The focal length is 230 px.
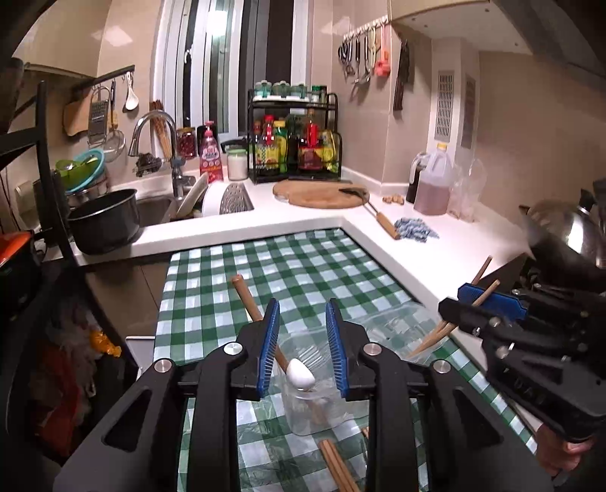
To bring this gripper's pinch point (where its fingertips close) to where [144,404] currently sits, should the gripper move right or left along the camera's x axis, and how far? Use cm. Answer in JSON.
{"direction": "left", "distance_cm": 5.1}

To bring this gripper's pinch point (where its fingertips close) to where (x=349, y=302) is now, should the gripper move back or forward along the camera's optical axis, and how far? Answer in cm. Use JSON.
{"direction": "forward", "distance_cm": 29.4}

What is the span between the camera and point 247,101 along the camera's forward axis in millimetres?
972

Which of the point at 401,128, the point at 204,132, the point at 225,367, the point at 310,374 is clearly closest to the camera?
the point at 225,367

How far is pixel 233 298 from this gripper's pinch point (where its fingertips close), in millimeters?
328

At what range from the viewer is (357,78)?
0.763m

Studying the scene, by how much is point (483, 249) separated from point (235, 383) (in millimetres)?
686

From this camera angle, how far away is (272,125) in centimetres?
88.1

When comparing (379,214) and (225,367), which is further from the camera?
(379,214)

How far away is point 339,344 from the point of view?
87mm

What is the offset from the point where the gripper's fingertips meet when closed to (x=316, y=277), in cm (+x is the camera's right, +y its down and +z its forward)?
(2.6, 3.1, 35.9)

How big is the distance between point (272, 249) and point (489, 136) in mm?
894

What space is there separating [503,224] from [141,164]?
1.390 meters

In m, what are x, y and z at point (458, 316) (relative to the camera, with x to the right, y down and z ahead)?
(0.102, 0.046, 0.125)

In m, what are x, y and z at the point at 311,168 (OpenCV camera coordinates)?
(0.036, -0.342, 0.990)

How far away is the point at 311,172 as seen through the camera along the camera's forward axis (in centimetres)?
99.7

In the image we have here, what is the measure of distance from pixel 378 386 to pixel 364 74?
3.239 feet

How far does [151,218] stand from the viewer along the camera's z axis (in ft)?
2.173

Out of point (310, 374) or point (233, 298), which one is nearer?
point (310, 374)

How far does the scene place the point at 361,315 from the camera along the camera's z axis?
39.5cm

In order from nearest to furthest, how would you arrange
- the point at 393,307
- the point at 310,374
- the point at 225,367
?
the point at 225,367, the point at 310,374, the point at 393,307

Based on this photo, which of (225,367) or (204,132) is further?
(204,132)

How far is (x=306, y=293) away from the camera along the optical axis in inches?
17.36

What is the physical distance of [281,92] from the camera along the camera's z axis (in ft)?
2.689

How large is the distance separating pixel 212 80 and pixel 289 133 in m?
0.500

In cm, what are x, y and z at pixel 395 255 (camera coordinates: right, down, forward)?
(19.5, 2.0, 47.1)

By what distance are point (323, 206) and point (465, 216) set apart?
52.0 cm
